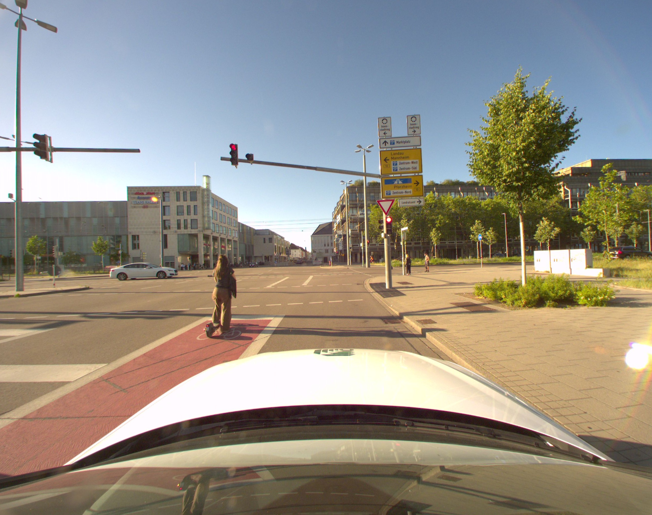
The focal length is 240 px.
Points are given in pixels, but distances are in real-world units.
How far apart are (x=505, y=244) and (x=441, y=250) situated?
16057 mm

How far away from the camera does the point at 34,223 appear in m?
58.6

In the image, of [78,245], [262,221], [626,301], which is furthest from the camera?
[78,245]

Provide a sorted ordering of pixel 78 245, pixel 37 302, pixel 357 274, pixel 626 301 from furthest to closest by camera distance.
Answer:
pixel 78 245 > pixel 357 274 > pixel 37 302 > pixel 626 301

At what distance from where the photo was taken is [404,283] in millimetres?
12932

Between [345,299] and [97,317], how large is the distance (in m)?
7.11

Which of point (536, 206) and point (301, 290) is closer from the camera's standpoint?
point (301, 290)

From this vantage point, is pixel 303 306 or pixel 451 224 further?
pixel 451 224

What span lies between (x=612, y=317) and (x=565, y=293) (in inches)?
61.2

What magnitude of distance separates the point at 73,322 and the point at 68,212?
7928 cm

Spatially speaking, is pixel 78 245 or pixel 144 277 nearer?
pixel 144 277

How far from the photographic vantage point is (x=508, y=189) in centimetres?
737

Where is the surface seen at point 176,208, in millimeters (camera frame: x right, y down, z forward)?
(-38765, -11781, 61313)

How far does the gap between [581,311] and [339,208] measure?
217ft

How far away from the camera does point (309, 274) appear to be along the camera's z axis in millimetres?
22251

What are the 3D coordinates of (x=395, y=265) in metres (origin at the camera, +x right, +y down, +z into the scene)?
(7.84, 1.17, 29.58)

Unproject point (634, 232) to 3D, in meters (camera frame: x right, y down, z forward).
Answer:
(57.29, -4.45, 45.94)

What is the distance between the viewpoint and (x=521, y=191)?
728 cm

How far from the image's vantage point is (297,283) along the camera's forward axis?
569 inches

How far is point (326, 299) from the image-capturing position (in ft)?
28.4

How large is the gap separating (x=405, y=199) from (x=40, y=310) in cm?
1364

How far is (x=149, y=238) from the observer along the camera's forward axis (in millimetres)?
60541

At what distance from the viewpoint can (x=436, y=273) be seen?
18863mm
